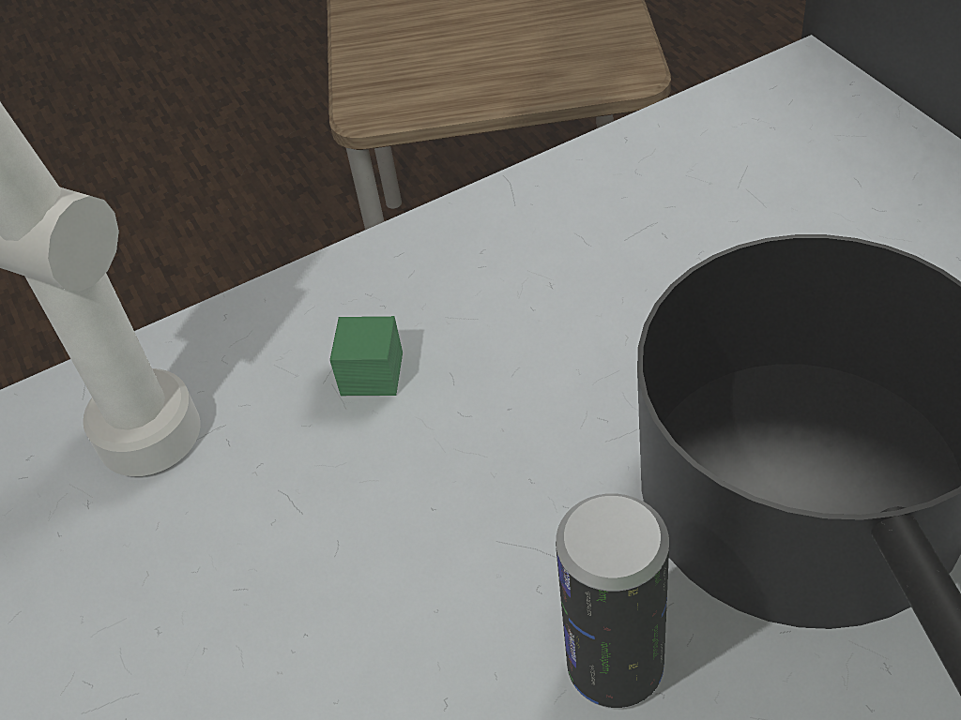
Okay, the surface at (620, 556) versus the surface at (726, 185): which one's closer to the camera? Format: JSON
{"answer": "surface at (620, 556)"}
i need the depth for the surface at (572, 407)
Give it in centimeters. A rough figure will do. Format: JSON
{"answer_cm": 76}
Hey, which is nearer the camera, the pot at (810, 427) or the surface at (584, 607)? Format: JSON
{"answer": "surface at (584, 607)"}
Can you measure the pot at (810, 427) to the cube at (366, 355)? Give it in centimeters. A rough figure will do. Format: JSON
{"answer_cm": 29}
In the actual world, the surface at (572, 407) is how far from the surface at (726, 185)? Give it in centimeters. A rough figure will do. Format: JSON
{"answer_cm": 25}
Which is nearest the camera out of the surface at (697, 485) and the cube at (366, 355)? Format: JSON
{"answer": "surface at (697, 485)"}
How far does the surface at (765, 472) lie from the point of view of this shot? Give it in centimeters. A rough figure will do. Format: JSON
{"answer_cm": 71}
